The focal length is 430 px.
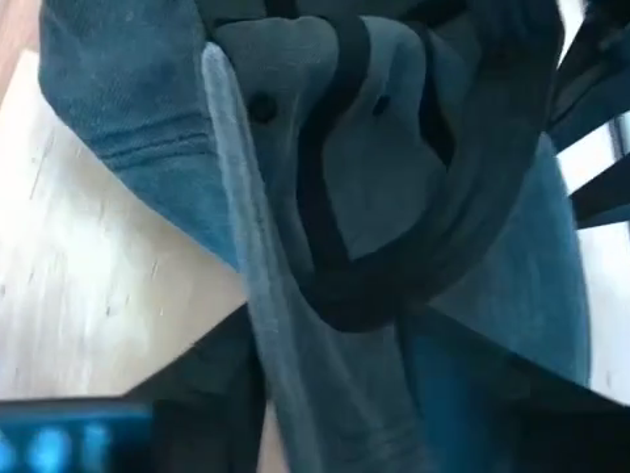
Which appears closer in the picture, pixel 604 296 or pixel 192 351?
pixel 192 351

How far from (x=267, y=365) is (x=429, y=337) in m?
0.033

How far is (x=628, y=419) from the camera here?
43 mm

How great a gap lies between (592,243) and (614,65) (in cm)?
12.8

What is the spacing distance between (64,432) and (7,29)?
15.5 centimetres

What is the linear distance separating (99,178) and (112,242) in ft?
0.072

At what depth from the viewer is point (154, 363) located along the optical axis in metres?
0.127

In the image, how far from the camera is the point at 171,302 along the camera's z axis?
5.28 inches

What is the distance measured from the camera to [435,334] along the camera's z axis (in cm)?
8.5

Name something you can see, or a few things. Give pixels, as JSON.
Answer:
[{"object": "hat", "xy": [404, 172]}]

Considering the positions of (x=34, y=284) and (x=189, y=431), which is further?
(x=34, y=284)

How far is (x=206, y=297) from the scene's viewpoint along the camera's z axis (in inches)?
5.50

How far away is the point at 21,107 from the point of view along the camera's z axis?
0.431ft

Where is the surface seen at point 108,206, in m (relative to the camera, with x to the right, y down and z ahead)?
(-0.066, -0.009, 0.134)

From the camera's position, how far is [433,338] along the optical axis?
0.085m

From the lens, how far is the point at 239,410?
0.223 ft

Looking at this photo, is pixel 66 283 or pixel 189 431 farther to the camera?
pixel 66 283

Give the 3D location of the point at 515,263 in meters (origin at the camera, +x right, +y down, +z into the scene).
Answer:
(0.072, 0.010, 0.155)
